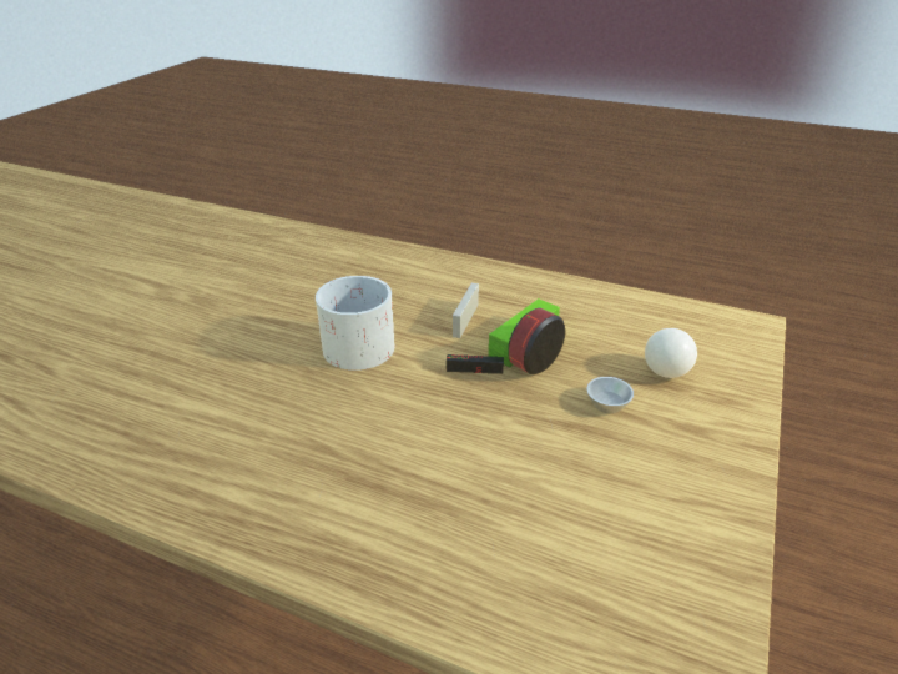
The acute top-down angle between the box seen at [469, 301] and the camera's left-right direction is 72 deg.
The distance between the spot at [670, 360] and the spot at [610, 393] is 9 centimetres.
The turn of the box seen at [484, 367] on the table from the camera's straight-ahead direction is 85 deg.
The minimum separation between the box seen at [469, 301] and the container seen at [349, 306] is 8 centimetres.
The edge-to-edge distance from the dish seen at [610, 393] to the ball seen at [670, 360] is 5 centimetres.
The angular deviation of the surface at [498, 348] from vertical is 0 deg.
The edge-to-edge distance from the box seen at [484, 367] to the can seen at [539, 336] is 1 centimetre.
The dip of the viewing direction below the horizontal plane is 35 deg.
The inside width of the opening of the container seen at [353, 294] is 9 centimetres.
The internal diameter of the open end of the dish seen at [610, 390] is 5 centimetres.
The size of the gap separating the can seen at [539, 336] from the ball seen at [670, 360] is 11 centimetres.
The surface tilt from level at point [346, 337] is 90 deg.
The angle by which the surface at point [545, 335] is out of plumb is 1 deg.
